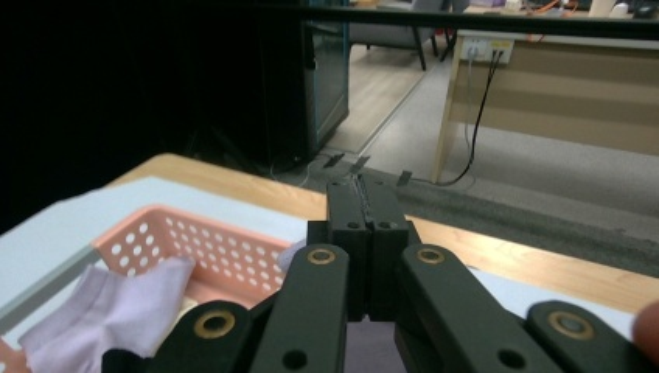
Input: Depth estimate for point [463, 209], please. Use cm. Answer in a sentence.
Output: The distance from the camera to point [463, 209] is 147.6 cm.
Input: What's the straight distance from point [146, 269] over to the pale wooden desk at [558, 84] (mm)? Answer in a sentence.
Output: The segment joining point [146, 269] and the pale wooden desk at [558, 84] has a length of 1359 mm.
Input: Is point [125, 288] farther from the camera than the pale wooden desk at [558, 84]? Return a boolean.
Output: false
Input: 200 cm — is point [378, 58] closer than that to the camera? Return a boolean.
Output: false
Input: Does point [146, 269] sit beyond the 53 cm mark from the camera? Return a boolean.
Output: false
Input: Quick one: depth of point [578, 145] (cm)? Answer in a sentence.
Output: The estimated depth of point [578, 145] from the camera is 187.5 cm.
